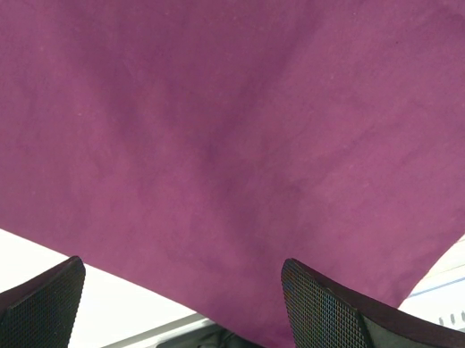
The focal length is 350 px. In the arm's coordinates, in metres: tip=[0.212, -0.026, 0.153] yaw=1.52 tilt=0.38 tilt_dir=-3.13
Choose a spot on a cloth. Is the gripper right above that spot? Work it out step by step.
Cloth: at (188, 145)
Spot straight below the gripper: (188, 157)
Error right in the image ~ 0.000 m
Error up in the image ~ 0.010 m
Image right, in the arm's axes = (cos(yaw), sin(yaw)) = (cos(1.52), sin(1.52)) = (0.051, 0.999)
Image up, in the arm's axes = (-sin(yaw), cos(yaw)) = (-0.999, 0.051)
Move = error right * image right + error up * image up = 0.000 * (0.051, 0.999) + 0.010 * (-0.999, 0.051) = (-0.010, 0.001) m
Goal = tip + move = (0.212, -0.026) + (-0.010, 0.001) = (0.202, -0.025) m
Distance to move = sqrt((-0.010)**2 + 0.001**2) = 0.010 m
Lined up (within 0.02 m)? 0.010 < 0.02, so yes
